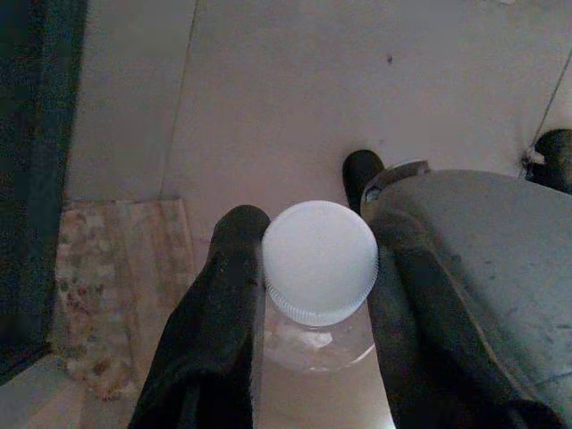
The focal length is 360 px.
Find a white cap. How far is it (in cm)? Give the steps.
Location: (318, 246)
Opposite edges: (317, 201), (324, 325)
Apparent size = sqrt((324 - 317)^2 + (325 - 201)^2) = 124 px
True size: about 3.0 cm
Distance = focal length * true size / apparent size = 360 * 3.0 / 124 = 8.7 cm
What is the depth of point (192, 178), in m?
0.657
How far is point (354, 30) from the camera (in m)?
0.571
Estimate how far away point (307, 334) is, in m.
0.100
